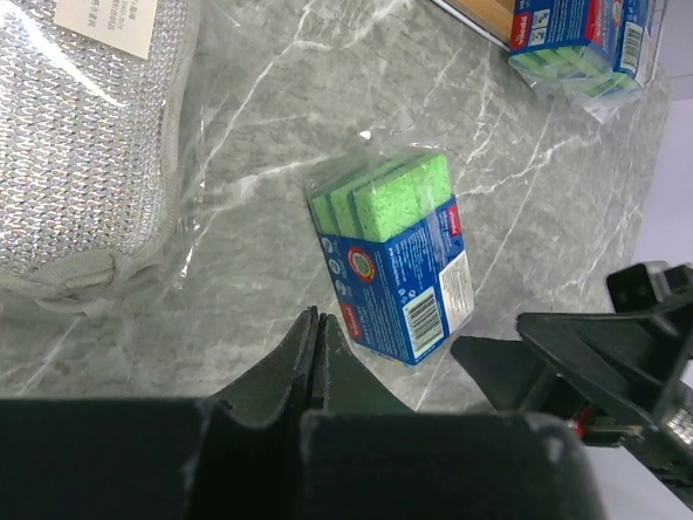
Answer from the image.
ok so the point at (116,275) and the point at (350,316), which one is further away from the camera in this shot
point at (350,316)
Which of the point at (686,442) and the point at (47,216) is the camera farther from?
point at (686,442)
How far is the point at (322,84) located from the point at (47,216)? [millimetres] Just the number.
193
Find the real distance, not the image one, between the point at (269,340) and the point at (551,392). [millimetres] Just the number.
196
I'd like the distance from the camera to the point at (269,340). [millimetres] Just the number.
297
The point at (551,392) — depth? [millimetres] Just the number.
315
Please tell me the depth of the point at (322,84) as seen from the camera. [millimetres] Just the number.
298
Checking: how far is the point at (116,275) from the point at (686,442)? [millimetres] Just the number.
320
